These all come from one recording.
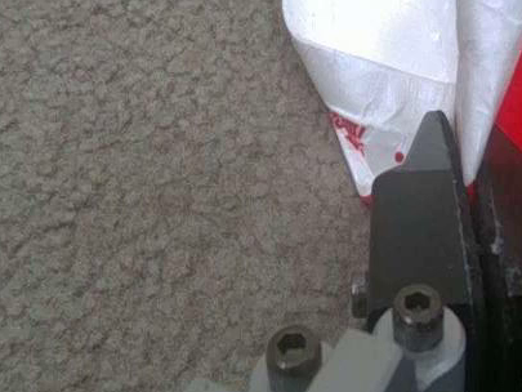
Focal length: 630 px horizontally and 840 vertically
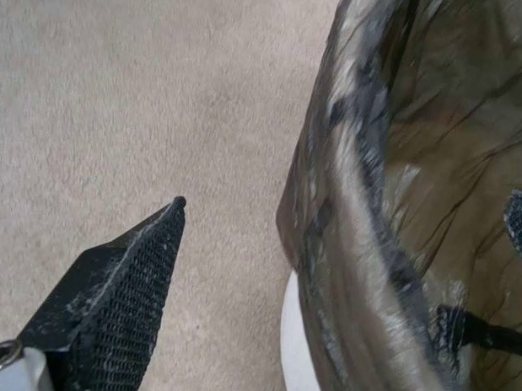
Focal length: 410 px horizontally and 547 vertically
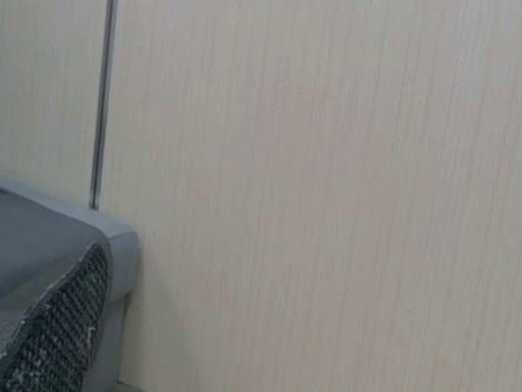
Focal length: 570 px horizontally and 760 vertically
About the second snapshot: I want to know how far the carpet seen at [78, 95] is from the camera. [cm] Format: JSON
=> {"result_cm": 44.7}
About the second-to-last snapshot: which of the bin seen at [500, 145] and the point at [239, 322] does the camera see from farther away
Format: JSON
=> {"result": "point at [239, 322]"}
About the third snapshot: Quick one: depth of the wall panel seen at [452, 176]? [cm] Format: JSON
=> {"result_cm": 98.5}
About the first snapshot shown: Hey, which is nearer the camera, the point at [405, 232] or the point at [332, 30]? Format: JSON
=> {"result": "point at [405, 232]"}
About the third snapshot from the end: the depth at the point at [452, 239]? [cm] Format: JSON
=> {"result_cm": 10.2}
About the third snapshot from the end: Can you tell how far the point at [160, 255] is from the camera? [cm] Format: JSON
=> {"result_cm": 13.7}
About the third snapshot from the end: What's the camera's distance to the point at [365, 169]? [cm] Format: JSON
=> {"result_cm": 14.6}
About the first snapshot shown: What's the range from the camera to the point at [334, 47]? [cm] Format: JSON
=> {"result_cm": 14.8}
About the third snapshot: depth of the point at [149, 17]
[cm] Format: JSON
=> {"result_cm": 117.3}
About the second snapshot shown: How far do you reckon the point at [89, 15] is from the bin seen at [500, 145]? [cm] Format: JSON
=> {"result_cm": 44.1}
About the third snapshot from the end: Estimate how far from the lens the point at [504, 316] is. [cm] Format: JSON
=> {"result_cm": 9.3}
